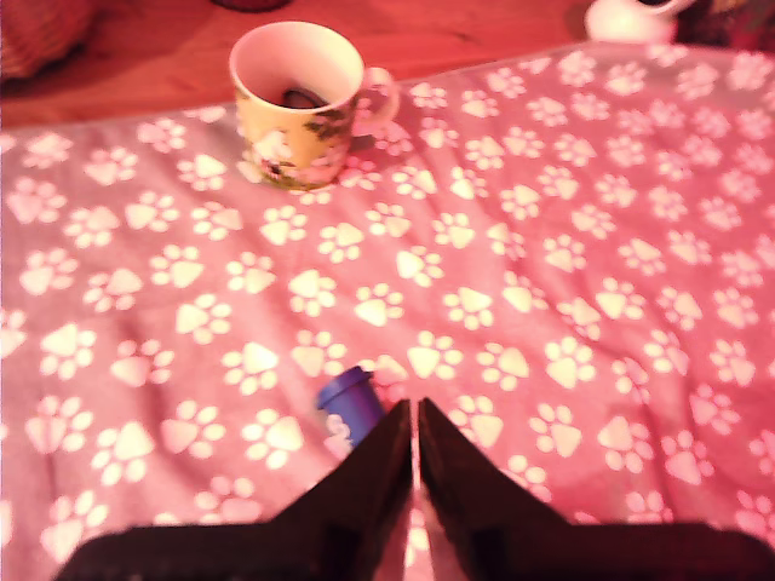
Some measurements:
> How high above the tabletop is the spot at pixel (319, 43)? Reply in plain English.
Its height is 6.9 centimeters.
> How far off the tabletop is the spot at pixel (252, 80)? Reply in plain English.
Its height is 5.6 centimeters.
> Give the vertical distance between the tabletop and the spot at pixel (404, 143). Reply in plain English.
It's 0.0 centimeters up.
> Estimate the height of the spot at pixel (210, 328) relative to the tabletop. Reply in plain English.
It's 0.0 centimeters up.
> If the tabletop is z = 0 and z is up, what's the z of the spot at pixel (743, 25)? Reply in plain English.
It's 5.7 centimeters up.
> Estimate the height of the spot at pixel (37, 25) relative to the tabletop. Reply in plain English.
Its height is 4.9 centimeters.
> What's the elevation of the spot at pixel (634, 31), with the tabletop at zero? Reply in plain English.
It's 2.9 centimeters up.
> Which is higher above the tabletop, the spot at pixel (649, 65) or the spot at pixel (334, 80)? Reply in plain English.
The spot at pixel (334, 80) is higher.
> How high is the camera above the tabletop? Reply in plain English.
It's 31.1 centimeters up.
